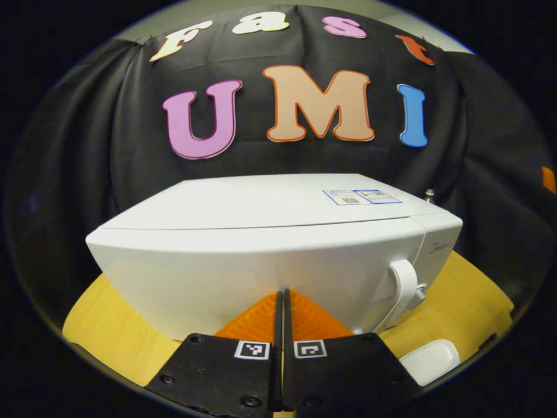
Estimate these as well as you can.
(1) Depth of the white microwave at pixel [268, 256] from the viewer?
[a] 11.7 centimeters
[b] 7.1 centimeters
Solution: [a] 11.7 centimeters
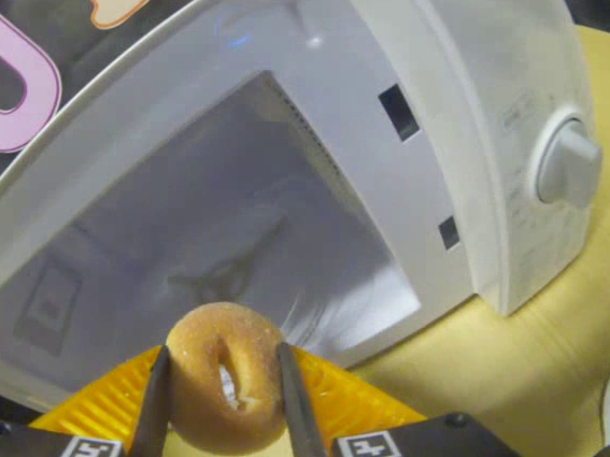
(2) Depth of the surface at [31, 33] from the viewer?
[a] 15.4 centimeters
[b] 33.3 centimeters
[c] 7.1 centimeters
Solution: [b] 33.3 centimeters
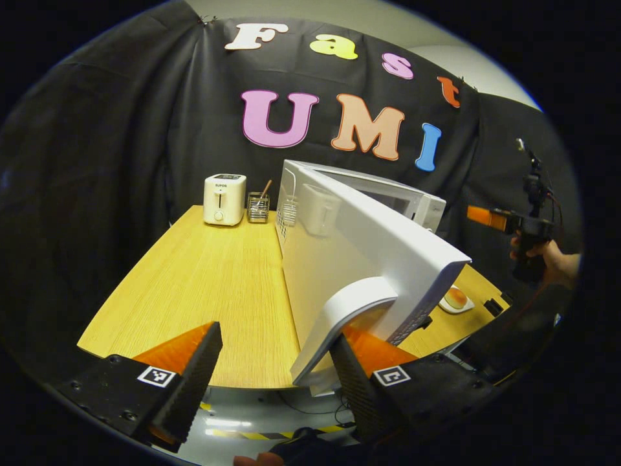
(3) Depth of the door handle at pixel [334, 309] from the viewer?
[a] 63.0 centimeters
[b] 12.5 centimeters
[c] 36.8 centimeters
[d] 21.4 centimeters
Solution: [b] 12.5 centimeters
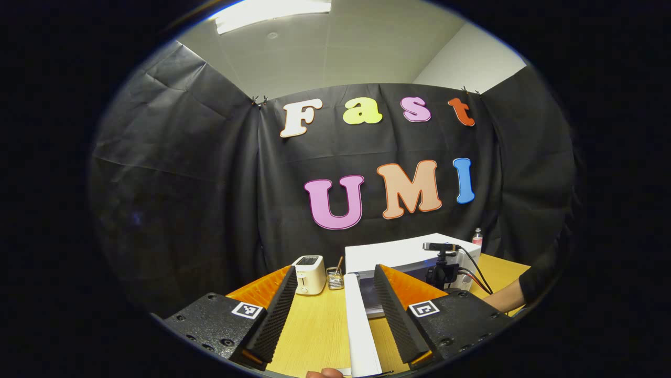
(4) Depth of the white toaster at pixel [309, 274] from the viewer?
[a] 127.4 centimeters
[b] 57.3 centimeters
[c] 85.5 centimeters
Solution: [b] 57.3 centimeters
